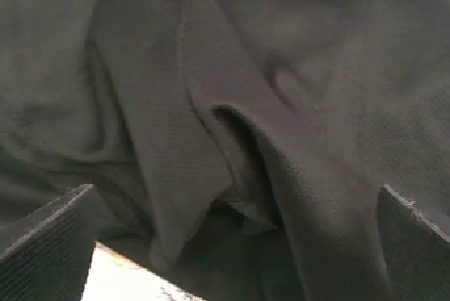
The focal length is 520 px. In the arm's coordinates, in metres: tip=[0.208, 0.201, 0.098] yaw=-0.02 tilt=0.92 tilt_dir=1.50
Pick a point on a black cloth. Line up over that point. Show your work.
Black cloth: pixel (215, 74)
Where the gripper would land: (229, 188)
Offset right in the image ≈ -0.006 m
Offset up in the image ≈ 0.044 m
Image right, in the arm's axes = (cos(yaw), sin(yaw)) = (cos(-0.02), sin(-0.02)) = (1.000, -0.020)
Image up, in the arm's axes = (-sin(yaw), cos(yaw)) = (0.020, 1.000)
Move = offset right · image right + offset up · image up = -0.006 · (1.000, -0.020) + 0.044 · (0.020, 1.000) = (-0.005, 0.044) m
New position = tip + move = (0.208, 0.201) + (-0.005, 0.044) = (0.203, 0.245) m
Distance to move = √((-0.005)² + 0.044²) = 0.044 m
Already lined up (within 0.02 m)? 0.044 ≥ 0.02, so no
